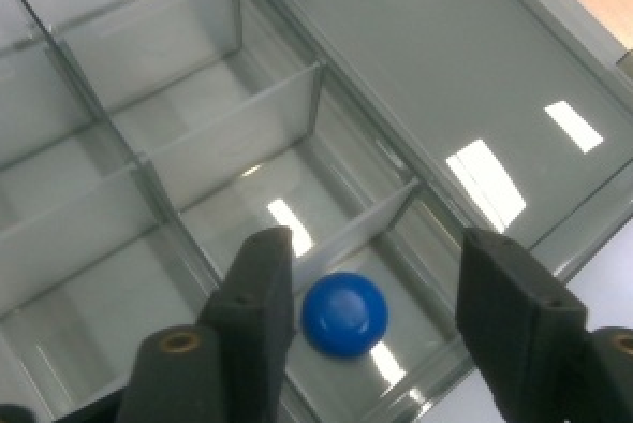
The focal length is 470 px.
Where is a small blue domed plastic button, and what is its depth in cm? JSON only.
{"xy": [346, 316], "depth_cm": 15.2}
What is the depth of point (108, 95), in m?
0.165
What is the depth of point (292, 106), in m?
0.153
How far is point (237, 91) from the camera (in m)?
0.186
